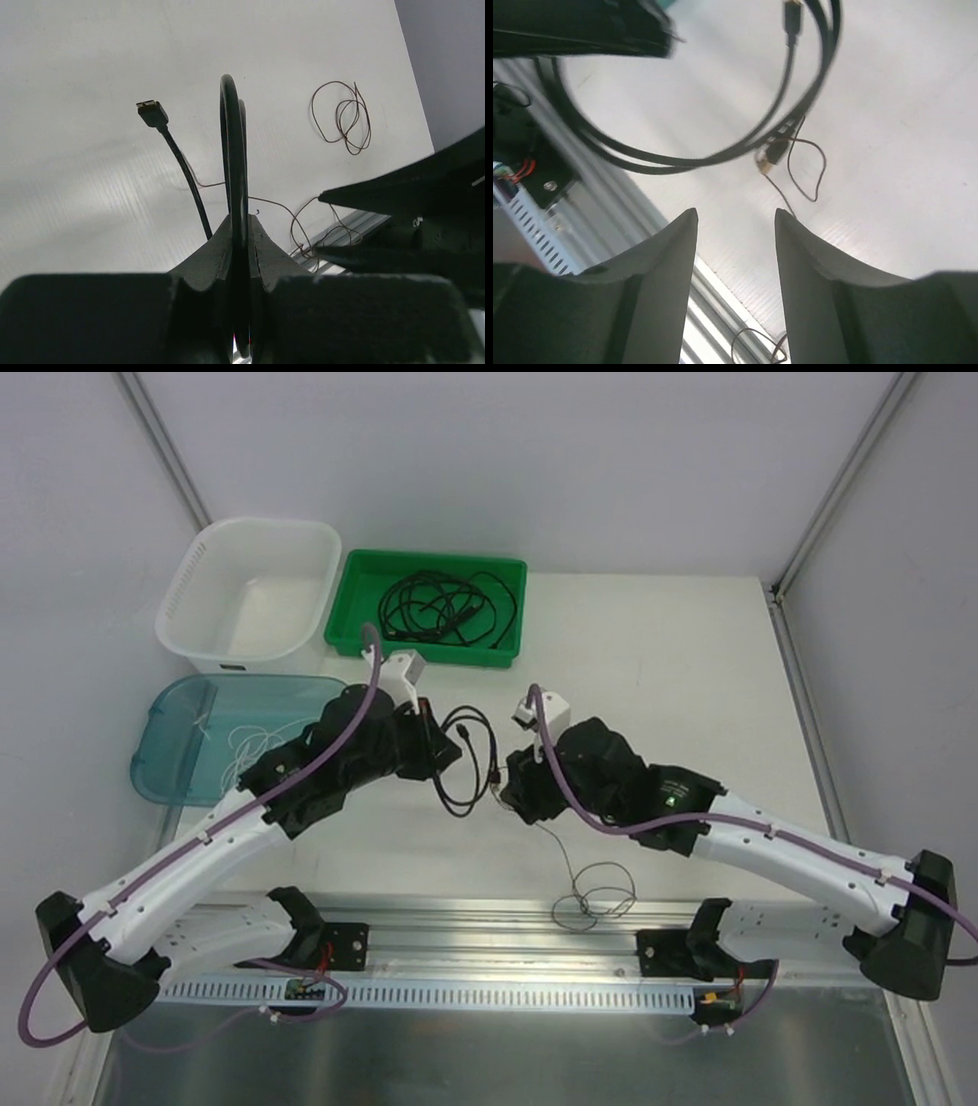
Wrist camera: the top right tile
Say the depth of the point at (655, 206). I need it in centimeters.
36.9 cm
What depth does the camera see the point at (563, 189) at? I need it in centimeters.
38.9 cm
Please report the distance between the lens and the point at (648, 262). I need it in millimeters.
83 mm
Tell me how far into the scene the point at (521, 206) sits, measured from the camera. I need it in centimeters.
40.7 cm
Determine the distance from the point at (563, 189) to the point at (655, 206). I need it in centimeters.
13.2 cm
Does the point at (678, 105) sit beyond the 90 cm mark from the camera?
nope
